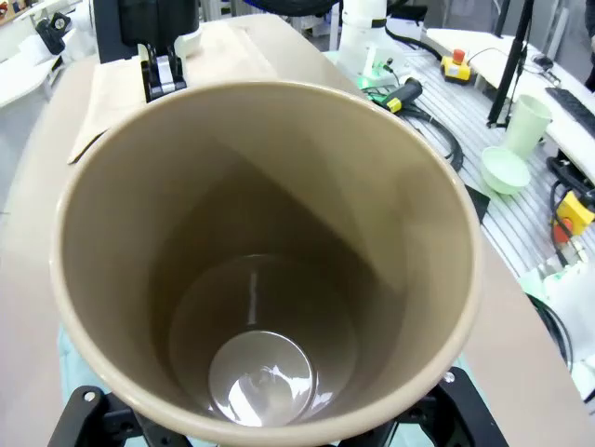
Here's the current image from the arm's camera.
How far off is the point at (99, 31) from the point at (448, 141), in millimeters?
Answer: The distance is about 695 mm.
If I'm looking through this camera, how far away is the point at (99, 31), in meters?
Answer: I'd say 0.194 m.
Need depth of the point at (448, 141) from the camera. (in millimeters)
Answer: It's about 678 mm away.
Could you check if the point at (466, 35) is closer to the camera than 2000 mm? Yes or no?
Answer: Yes.
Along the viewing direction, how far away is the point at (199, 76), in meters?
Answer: 0.562 m.
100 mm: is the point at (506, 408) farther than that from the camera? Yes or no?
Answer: Yes.
